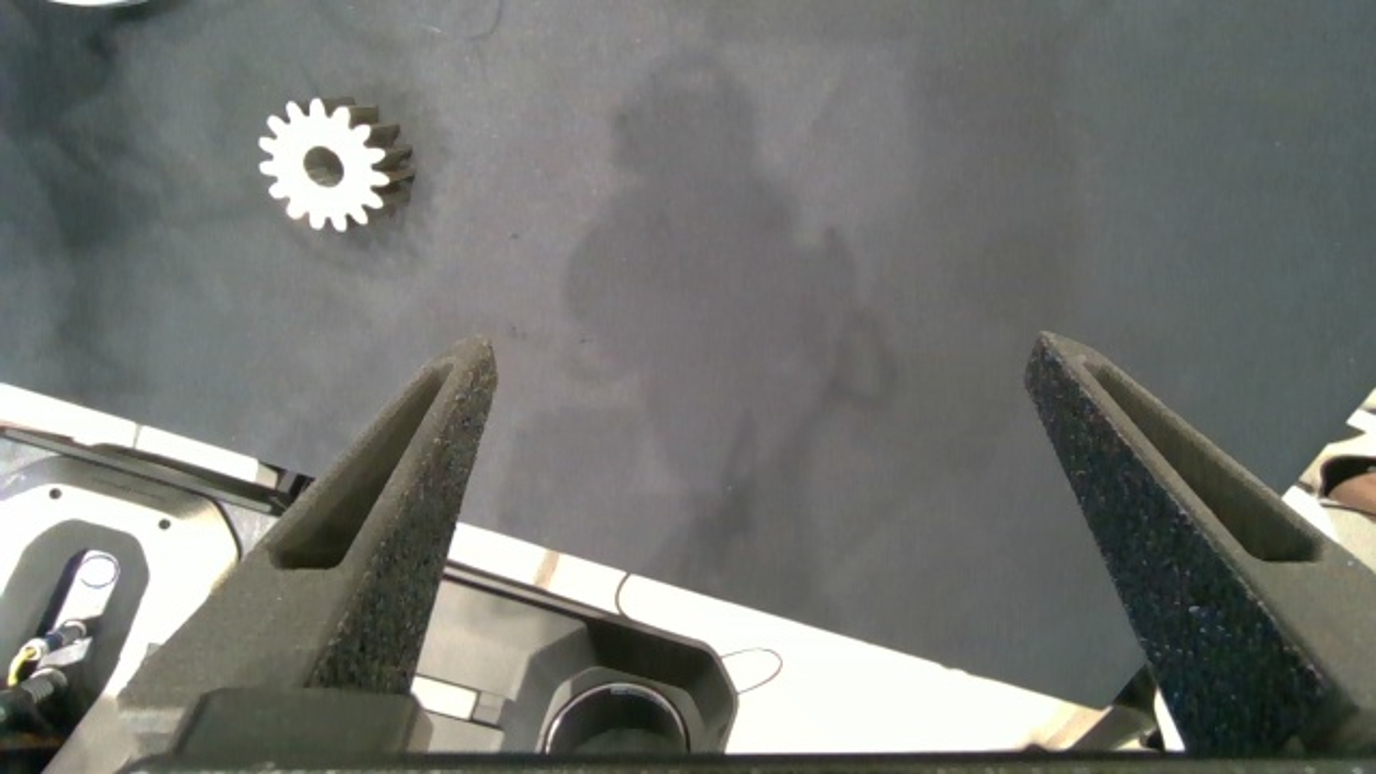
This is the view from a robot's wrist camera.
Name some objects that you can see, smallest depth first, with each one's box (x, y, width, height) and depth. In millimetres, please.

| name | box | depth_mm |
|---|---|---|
| white plastic gear | [258, 99, 138, 133] | 267 |
| white round object | [77, 553, 41, 36] | 418 |

